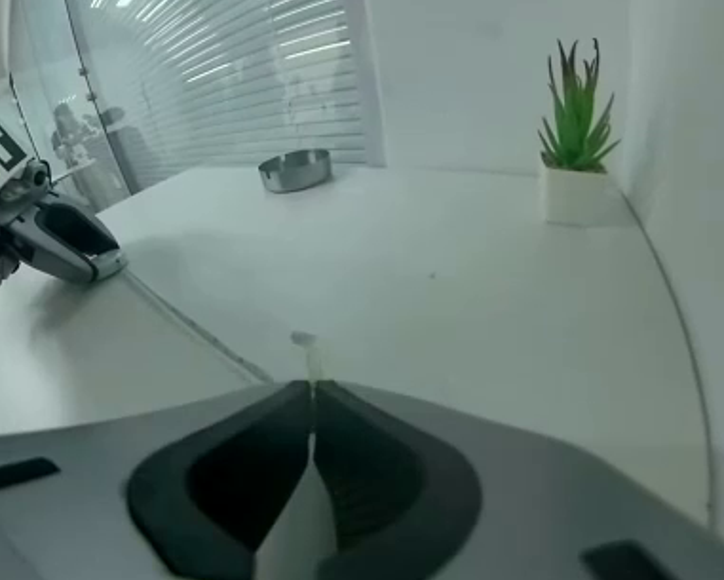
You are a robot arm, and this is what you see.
pixel <202, 154> distance from viewpoint	0.568 m
sensor-to-tape located at <194, 329> distance	0.171 m
distance camera to pixel <289, 14>	0.288 m
depth to pixel <401, 120>	0.326 m
excess range of pixel <107, 151> relative to pixel <417, 59>	0.496 m
which farther pixel <75, 73> vs pixel <481, 347>	Pixel <75, 73>
d(pixel <417, 59>, the tape located at <194, 329>)	0.355 m
measured distance pixel <481, 347> to pixel <289, 14>	0.472 m
